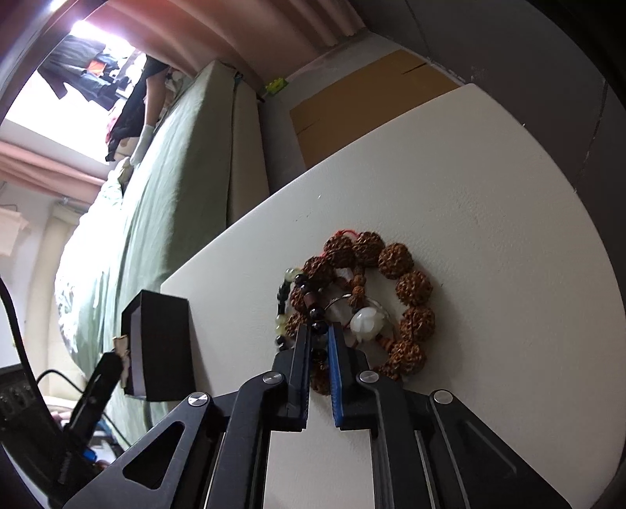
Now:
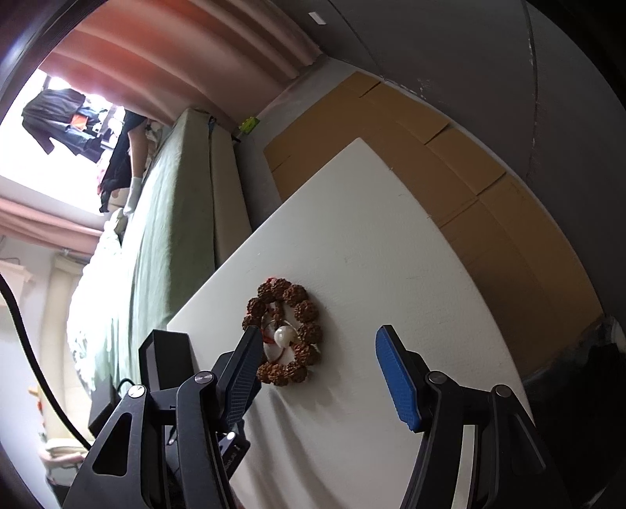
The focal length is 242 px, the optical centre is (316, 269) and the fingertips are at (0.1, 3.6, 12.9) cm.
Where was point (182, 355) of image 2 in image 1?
[178, 325]
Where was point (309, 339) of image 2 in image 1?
[423, 333]
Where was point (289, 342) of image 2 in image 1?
[376, 335]
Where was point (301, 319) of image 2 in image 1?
[411, 300]
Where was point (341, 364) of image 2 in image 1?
[458, 375]
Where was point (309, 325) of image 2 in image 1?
[425, 312]
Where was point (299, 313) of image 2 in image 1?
[411, 290]
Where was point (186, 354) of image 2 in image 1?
[183, 325]
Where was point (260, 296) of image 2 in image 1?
[331, 255]
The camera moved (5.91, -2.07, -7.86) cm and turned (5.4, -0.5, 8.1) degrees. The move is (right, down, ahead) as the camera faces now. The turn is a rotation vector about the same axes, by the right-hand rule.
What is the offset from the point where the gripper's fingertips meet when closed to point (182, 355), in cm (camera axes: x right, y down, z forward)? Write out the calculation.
In image 1: (178, 325)
Lens distortion: too large to triangulate
Depth ≈ 29.2 cm
Right of the camera ≈ -19.2 cm
Down from the camera ≈ 12.3 cm
From the fingertips = (right, down, depth) - fingertips = (-19.2, 12.3, 29.2) - (0.1, 3.6, 12.9) = (-19.3, 8.7, 16.3) cm
Between the fingers? no
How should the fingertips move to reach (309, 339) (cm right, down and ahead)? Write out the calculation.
In image 1: (423, 333)
Lens distortion: small
With the camera's turn undone = (423, 333) rotated by (-5.4, 0.5, -8.1) degrees = (438, 342)
Parallax in x = 438 - 309 = 129 px
Pixels from centre = 438 - 316 = 122 px
Depth = (focal length × move right - pixels from centre × move ahead) / parallax = (242 × 5.91 - 122 × (-7.86)) / 129 = (1430.22 - (-958.92)) / 129 = 2389.14 / 129 = 18.5 cm
Right of the camera ≈ -0.6 cm
Down from the camera ≈ 5.5 cm
From the fingertips = (right, down, depth) - fingertips = (-0.6, 5.5, 18.5) - (0.1, 3.6, 12.9) = (-0.7, 1.9, 5.6) cm
Between the fingers? no
